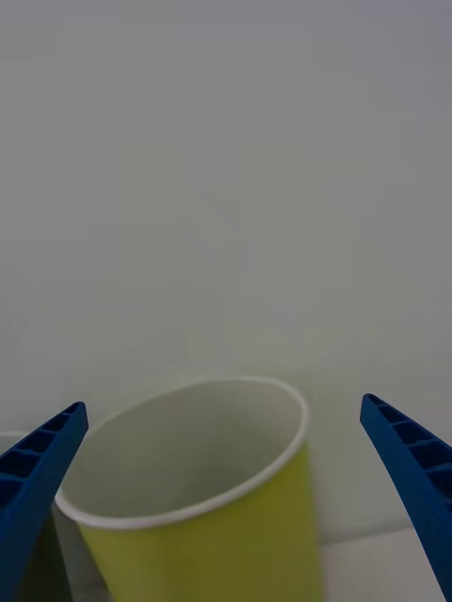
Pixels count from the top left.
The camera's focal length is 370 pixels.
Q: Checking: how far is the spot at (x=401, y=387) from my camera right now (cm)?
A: approx. 39.7 centimetres
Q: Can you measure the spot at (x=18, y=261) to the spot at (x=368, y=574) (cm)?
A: approx. 48.7 centimetres
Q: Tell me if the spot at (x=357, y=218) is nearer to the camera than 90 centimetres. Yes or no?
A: yes
